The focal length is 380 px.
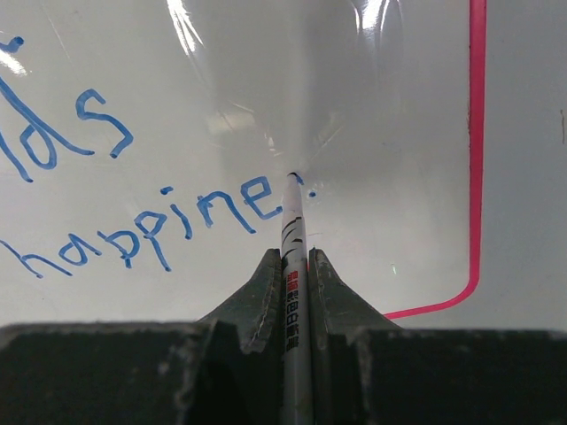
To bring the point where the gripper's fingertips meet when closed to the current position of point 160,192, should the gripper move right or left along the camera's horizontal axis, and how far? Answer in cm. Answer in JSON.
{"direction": "left", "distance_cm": 6.6}

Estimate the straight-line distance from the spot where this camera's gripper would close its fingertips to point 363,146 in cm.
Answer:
6.3

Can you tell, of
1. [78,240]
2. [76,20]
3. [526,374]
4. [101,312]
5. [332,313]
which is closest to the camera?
[526,374]

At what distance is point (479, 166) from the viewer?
0.583ft

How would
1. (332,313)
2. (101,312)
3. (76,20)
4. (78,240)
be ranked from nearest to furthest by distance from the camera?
1. (332,313)
2. (76,20)
3. (78,240)
4. (101,312)

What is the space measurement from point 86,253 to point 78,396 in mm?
210

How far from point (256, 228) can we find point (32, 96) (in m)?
0.116

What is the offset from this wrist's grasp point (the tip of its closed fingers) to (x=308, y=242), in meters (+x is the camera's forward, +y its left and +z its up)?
(0.062, -0.009, 0.001)

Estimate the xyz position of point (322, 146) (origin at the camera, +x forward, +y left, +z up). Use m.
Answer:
(0.174, -0.018, 0.030)

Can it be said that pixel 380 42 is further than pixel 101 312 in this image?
No

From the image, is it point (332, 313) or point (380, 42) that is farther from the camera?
point (380, 42)

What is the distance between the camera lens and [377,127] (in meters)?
0.168

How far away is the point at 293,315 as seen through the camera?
0.305ft

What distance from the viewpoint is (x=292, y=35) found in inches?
5.75

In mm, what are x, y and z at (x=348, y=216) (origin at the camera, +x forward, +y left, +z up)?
(199, -34, -2)

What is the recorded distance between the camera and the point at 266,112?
0.165 meters

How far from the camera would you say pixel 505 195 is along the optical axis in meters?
0.203

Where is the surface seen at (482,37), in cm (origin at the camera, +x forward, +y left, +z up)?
(14.3, -7.7, 6.8)

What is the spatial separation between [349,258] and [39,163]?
0.540 feet

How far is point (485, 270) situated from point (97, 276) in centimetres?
24.2

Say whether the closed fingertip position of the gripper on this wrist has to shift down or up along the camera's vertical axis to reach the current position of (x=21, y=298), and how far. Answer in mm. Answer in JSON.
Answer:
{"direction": "down", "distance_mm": 36}

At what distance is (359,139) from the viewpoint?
171 mm

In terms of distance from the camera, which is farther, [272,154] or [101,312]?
[101,312]

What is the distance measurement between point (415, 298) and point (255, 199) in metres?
0.125

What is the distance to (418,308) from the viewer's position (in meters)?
0.245

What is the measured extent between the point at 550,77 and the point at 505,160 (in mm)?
43

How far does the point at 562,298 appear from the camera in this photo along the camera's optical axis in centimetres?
24.7
